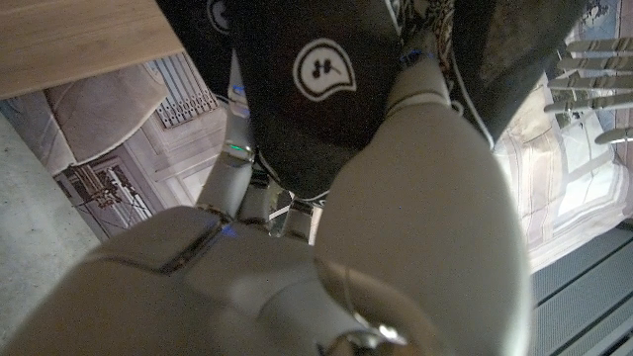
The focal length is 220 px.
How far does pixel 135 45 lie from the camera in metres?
0.330

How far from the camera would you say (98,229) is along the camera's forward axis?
0.424 meters

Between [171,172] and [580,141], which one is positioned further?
[580,141]

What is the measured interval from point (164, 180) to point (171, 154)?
0.168ft

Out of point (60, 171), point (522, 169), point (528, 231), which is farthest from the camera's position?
point (528, 231)

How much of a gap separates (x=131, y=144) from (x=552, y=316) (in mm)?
2007

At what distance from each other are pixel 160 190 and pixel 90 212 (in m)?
0.117

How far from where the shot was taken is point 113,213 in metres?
0.421

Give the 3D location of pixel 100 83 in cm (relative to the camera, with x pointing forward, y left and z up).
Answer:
(38.1, 38.2, 16.4)

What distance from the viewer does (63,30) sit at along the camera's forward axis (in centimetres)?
25.8

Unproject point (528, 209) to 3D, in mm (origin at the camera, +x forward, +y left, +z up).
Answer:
(624, -591, -61)

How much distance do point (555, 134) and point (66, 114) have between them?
1.080m

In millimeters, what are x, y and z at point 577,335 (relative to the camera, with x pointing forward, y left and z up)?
(1132, -1320, -713)

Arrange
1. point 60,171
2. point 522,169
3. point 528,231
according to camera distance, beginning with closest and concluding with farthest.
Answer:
point 60,171
point 522,169
point 528,231

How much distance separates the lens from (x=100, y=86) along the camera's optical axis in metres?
0.382

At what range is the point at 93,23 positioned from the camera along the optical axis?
26.3 cm

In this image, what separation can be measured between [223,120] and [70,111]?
0.238 metres

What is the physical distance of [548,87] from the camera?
57.9cm

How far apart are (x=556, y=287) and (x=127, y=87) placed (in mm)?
2201

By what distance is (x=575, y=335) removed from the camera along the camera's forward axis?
3.724ft

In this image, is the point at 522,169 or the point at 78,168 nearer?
the point at 78,168

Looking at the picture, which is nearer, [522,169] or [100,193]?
[100,193]

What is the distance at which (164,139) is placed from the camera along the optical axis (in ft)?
1.441
